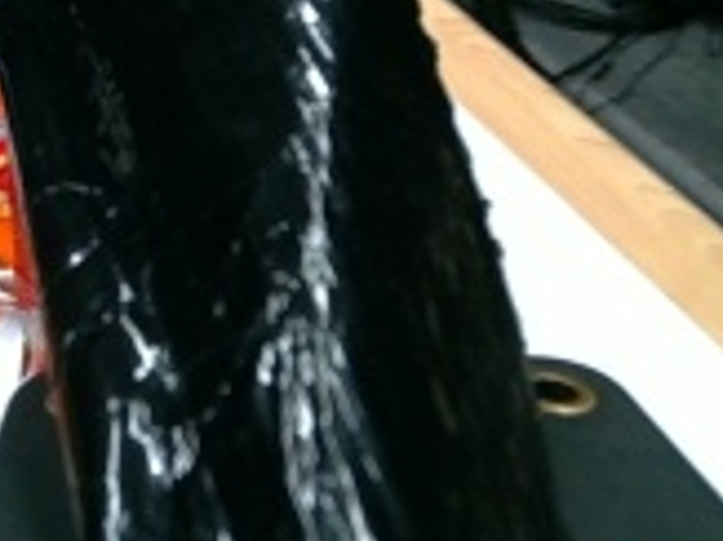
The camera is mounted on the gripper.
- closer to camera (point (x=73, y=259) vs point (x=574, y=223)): point (x=73, y=259)
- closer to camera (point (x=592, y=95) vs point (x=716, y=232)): point (x=716, y=232)
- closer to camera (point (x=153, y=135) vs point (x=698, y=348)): point (x=153, y=135)
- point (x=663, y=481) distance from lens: 3.1 inches
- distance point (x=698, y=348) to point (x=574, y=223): 3.1 inches
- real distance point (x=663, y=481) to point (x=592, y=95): 62.9 inches
